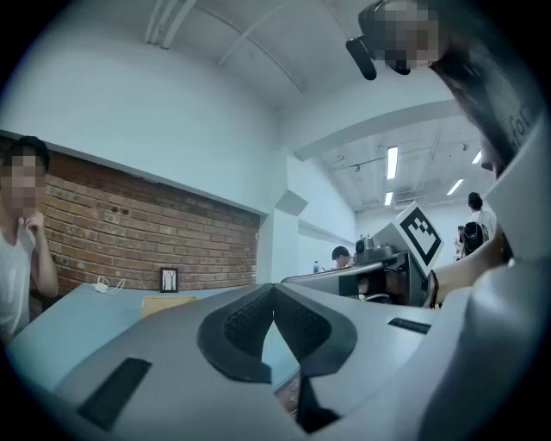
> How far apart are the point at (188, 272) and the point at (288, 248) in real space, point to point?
0.91 meters
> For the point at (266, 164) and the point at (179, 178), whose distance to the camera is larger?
The point at (266, 164)
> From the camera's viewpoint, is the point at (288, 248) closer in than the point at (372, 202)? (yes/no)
Yes
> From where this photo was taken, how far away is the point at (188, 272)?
0.75 meters
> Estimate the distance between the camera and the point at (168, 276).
0.63 meters
